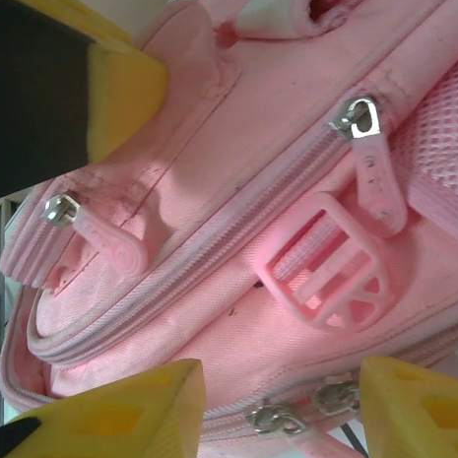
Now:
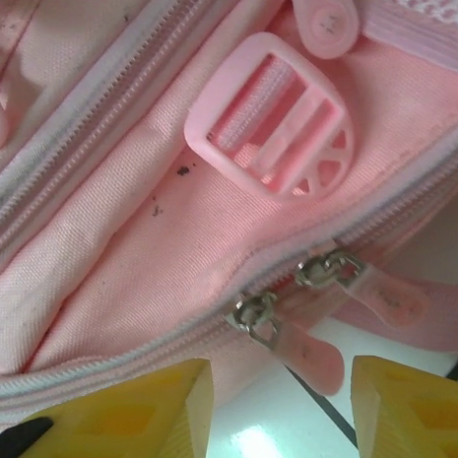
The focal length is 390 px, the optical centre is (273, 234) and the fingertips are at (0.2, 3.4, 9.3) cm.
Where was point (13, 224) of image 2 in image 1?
[136, 321]
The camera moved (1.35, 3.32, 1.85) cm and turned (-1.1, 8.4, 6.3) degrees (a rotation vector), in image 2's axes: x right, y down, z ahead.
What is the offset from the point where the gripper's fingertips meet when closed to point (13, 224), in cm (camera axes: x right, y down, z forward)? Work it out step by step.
Same point in image 1: (136, 321)
Lens distortion: small
Without the rotation = (136, 321) rotated by (1.1, -8.4, -6.3) degrees = (80, 337)
Parallax in y = 337 - 224 = 113 px
Pixels from centre = 337 - 234 = 103 px
Depth = (focal length · move down - pixels from centre · move ahead) / parallax = (390 · 3.32 - 103 · 1.85) / 113 = (1294.8 - 190.55) / 113 = 1104.25 / 113 = 9.8 cm
Right of the camera = (x - centre x) · depth / focal length = (13 - 273) · 9.8 / 390 = -6.5 cm
Down from the camera = (y - centre y) · depth / focal length = (224 - 234) · 9.8 / 390 = -0.3 cm
Offset = (right, down, depth) - fingertips = (-6.5, -0.3, 9.8) - (0.2, 3.4, 9.3) = (-6.7, -3.7, 0.5) cm
Would the fingertips close on that exact spot? no
